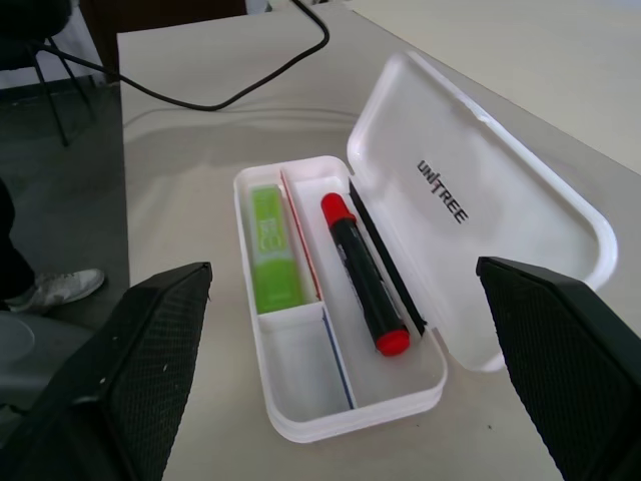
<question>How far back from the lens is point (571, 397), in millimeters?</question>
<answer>66 millimeters</answer>
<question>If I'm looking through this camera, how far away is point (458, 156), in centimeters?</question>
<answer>20.6 centimeters</answer>
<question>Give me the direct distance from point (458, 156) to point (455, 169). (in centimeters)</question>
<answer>0.7 centimeters</answer>
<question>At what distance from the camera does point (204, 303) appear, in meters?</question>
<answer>0.098 meters</answer>
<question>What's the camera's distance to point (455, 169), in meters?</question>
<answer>0.208 meters</answer>
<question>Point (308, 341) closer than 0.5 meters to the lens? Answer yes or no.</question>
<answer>yes</answer>
